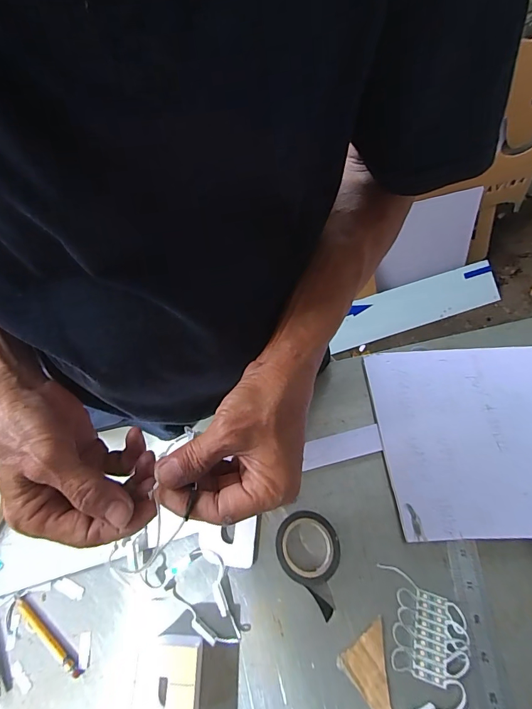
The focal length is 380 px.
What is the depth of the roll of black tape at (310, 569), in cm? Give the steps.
Edge pixels: (276, 536), (334, 608)
Actual size across the line of sight ~ 9.0 cm
Apparent size = sqrt((334 - 276)**2 + (608 - 536)**2) = 92 px
Distance from the camera = focal length * actual size / apparent size = 380 * 9.0 / 92 = 37.2 cm
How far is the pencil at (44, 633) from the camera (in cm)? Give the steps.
Edge pixels: (15, 600), (80, 674)
Actual size across the line of sight ~ 9.1 cm
Apparent size = sqrt((80 - 15)**2 + (674 - 600)**2) = 98 px
Distance from the camera = focal length * actual size / apparent size = 380 * 9.1 / 98 = 35.3 cm
